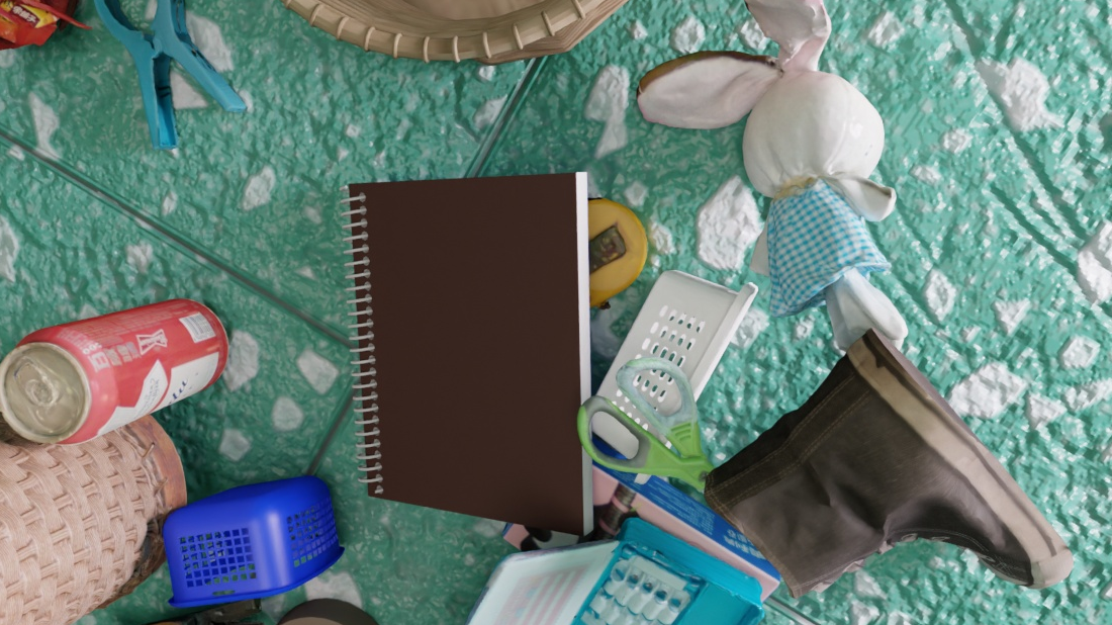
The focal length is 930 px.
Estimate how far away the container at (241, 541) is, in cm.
60.8
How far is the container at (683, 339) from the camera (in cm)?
55.7
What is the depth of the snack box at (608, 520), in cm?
58.9
